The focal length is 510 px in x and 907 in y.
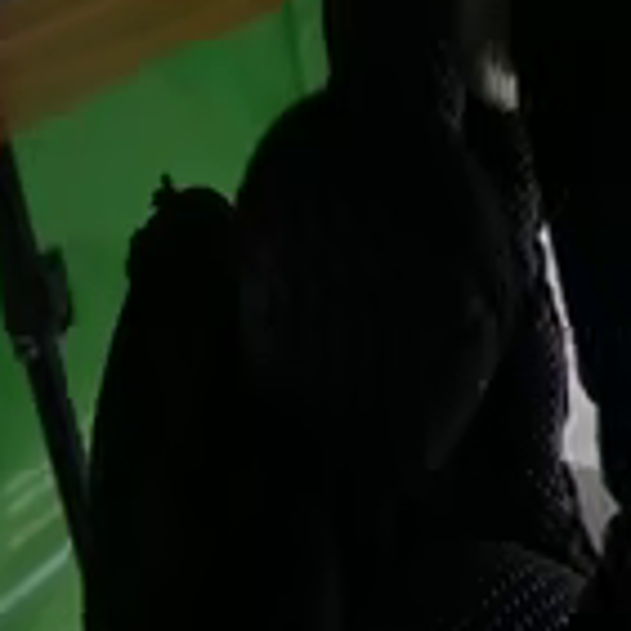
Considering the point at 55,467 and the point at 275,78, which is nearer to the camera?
the point at 55,467

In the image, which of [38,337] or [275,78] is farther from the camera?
[275,78]

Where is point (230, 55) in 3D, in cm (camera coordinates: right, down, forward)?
(-20.5, -35.9, 123.6)

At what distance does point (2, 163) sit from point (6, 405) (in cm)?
93.6

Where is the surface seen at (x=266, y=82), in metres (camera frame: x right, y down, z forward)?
(-0.122, -0.332, 1.273)

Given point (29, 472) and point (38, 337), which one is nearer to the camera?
point (38, 337)

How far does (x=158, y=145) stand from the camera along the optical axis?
3.852 ft

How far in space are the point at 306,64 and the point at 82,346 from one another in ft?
2.161

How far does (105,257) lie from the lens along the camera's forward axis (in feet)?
3.754

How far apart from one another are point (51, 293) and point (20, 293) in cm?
1.7

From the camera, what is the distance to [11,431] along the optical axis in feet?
3.700

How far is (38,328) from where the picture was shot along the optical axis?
0.323m

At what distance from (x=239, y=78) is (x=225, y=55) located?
1.70 inches

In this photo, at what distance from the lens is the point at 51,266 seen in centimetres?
33.0

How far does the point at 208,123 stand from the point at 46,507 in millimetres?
589

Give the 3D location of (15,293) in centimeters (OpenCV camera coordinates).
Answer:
(-18.0, -0.8, 32.0)

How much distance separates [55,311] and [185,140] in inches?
35.81

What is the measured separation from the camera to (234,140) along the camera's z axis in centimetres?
124.1

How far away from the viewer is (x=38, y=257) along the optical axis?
32.6 cm

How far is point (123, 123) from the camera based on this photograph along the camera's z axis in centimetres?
114.5

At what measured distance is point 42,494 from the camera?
1.154m
